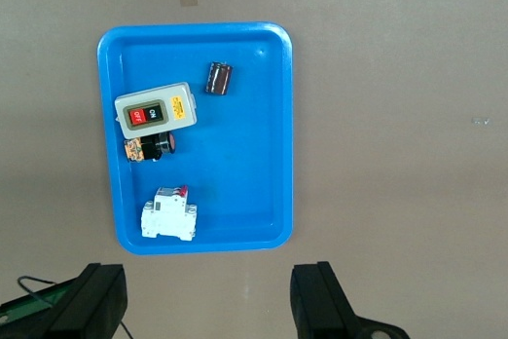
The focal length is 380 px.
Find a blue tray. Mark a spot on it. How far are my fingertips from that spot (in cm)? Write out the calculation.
Where the fingertips would meet: at (209, 283), depth: about 16.4 cm
Blue tray: at (197, 27), depth: about 50.1 cm
Ahead = object depth - fingertip depth = 50.1 - 16.4 = 33.7 cm
Right of the fingertips: about -3.7 cm
Down from the fingertips: about -21.2 cm
Total distance = sqrt(ahead^2 + right^2 + down^2) = sqrt(33.7^2 + (-3.7)^2 + (-21.2)^2) = 40.0 cm
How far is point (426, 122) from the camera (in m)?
0.569
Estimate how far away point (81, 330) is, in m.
0.118
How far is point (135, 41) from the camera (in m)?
0.518
